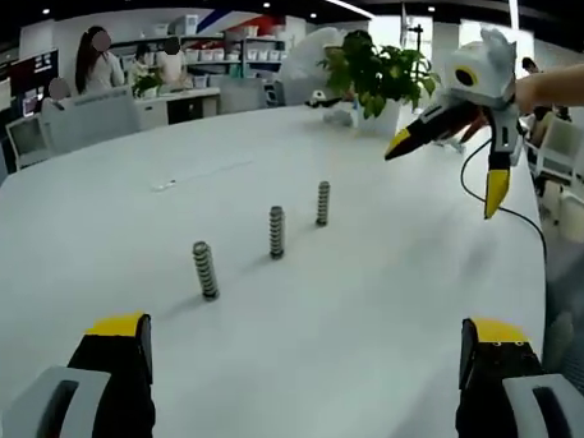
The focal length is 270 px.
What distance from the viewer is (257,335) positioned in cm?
20.4

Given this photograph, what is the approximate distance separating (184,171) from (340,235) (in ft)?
1.165

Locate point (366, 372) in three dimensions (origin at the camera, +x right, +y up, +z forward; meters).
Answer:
(0.052, -0.115, 0.171)

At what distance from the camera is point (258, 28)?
5.245m

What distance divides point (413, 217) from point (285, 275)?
0.213 m

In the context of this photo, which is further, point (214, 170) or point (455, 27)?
point (455, 27)

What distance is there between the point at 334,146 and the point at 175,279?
54.6 cm

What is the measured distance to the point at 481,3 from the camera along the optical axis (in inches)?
104.16

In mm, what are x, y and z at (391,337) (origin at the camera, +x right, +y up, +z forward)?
(80, -100, 197)

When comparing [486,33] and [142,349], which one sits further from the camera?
[486,33]

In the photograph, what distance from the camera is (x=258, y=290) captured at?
24.9 cm

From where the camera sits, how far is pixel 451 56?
0.208m

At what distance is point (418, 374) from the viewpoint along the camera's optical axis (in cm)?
16.2

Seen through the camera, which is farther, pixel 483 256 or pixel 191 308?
pixel 483 256

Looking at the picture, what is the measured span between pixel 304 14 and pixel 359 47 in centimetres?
664.0

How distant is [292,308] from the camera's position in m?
0.230

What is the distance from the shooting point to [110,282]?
0.239 m

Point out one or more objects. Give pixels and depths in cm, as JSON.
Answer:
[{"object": "potted plant", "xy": [377, 75], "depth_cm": 68.5}]
